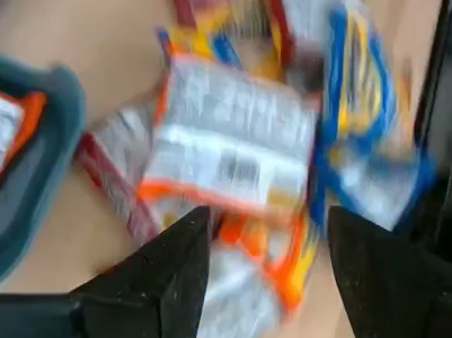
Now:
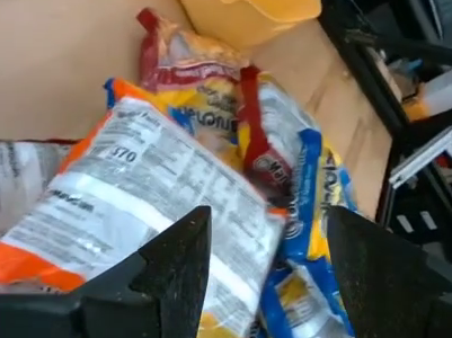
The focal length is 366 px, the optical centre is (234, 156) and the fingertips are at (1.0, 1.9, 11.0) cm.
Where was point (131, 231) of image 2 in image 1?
[211, 152]
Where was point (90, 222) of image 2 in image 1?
[185, 153]
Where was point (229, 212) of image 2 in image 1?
[272, 117]
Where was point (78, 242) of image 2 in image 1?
[183, 166]
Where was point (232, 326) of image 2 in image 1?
[289, 189]
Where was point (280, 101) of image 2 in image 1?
out of view
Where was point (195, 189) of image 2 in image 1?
[245, 111]
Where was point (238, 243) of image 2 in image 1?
[283, 135]
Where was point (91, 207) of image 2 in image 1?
[183, 144]
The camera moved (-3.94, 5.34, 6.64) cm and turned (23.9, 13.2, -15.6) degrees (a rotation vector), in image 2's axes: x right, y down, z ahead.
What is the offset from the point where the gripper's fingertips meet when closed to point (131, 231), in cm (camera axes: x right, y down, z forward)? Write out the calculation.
Match in image 1: (211, 152)
Lens distortion: small
With the camera's turn undone = (211, 152) rotated by (-23.9, -13.2, 15.6) degrees = (97, 296)
Shift in y = 296 − 231 = 65 px
Pixels from centre = 296 − 156 = 140 px
Depth = (focal length × move down − pixels from centre × move ahead) ÷ shift = (366 × 5.34 − 140 × 6.64) ÷ 65 = (1954.44 − 929.6) ÷ 65 = 1024.84 ÷ 65 = 15.8 cm
Right of the camera = (x − centre x) × depth ÷ focal length = (131 − 234) × 15.8 ÷ 366 = -4.4 cm
Down from the camera = (y − centre y) × depth ÷ focal length = (231 − 156) × 15.8 ÷ 366 = 3.2 cm
From the fingertips = (right, down, depth) − fingertips = (-4.4, 3.2, 15.8) − (1.0, 1.9, 11.0) = (-5.4, 1.3, 4.8) cm
Would the fingertips close on that exact spot? no
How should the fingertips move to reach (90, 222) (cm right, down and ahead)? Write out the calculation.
Match in image 1: (185, 153)
Lens distortion: small
With the camera's turn undone = (185, 153) rotated by (-23.9, -13.2, 15.6) degrees = (67, 290)
Shift in y = 290 − 222 = 68 px
Pixels from centre = 290 − 156 = 134 px
Depth = (focal length × move down − pixels from centre × move ahead) ÷ shift = (366 × 5.34 − 134 × 6.64) ÷ 68 = (1954.44 − 889.76) ÷ 68 = 1064.68 ÷ 68 = 15.7 cm
Right of the camera = (x − centre x) × depth ÷ focal length = (90 − 234) × 15.7 ÷ 366 = -6.2 cm
Down from the camera = (y − centre y) × depth ÷ focal length = (222 − 156) × 15.7 ÷ 366 = 2.8 cm
From the fingertips = (right, down, depth) − fingertips = (-6.2, 2.8, 15.7) − (1.0, 1.9, 11.0) = (-7.2, 0.9, 4.7) cm
Would the fingertips close on that exact spot? no
